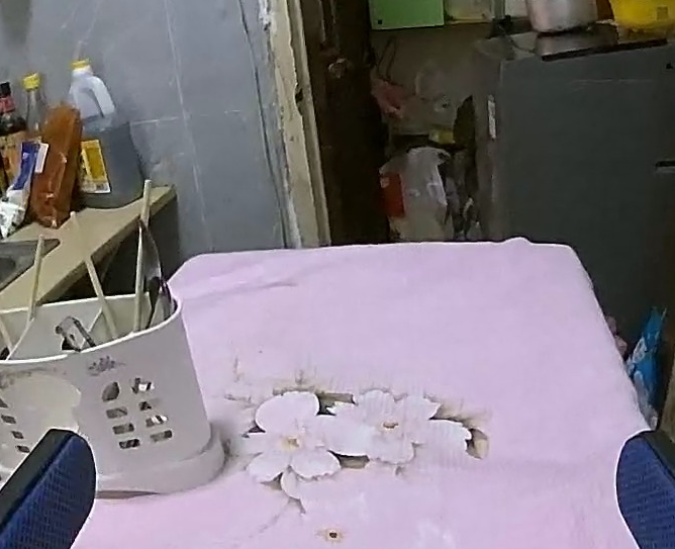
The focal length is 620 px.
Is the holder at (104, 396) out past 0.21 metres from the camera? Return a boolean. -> true
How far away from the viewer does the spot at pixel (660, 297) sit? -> 1.397 metres
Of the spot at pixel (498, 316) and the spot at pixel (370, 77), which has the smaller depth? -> the spot at pixel (498, 316)
